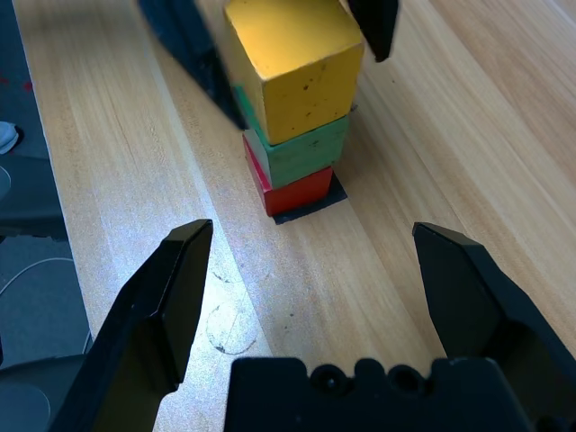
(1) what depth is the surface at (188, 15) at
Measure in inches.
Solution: Close to 4.2 in.
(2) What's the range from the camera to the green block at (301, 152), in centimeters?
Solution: That's 16.2 cm.
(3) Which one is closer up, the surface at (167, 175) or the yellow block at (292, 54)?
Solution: Should be the yellow block at (292, 54).
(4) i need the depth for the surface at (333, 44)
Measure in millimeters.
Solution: Maybe 121 mm.
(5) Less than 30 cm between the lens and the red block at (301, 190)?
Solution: Yes
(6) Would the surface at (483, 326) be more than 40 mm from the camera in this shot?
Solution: Yes
